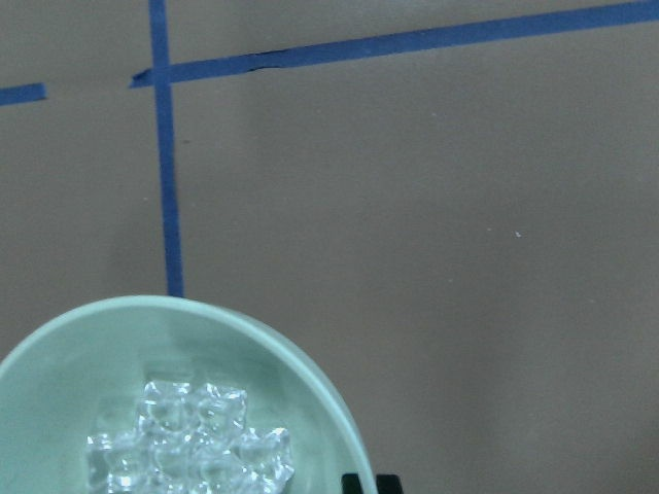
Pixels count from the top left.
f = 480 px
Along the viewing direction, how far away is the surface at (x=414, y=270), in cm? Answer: ~24.6 cm.
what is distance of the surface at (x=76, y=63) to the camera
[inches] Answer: ~10.6 in.
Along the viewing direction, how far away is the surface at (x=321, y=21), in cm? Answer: ~24.7 cm.
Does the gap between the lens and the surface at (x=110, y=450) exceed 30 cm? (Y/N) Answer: N.
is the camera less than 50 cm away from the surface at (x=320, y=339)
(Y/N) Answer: Y.
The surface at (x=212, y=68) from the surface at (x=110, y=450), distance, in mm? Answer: ~191 mm.
